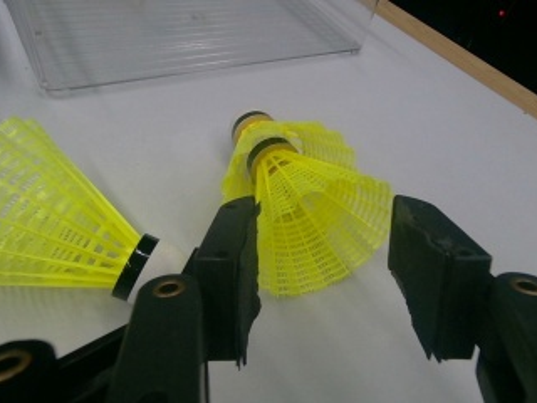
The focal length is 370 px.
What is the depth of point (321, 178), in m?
0.150
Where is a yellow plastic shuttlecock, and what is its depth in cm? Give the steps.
Position in the image: (324, 204)
Opposite edges: (277, 121), (342, 278)
Size in the image = sqrt((342 - 277)^2 + (278 - 121)^2) = 170 px
True size: about 7.9 cm
Distance = focal length * true size / size in the image = 370 * 7.9 / 170 = 17.2 cm
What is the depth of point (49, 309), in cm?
14.0
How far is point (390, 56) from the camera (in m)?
0.335
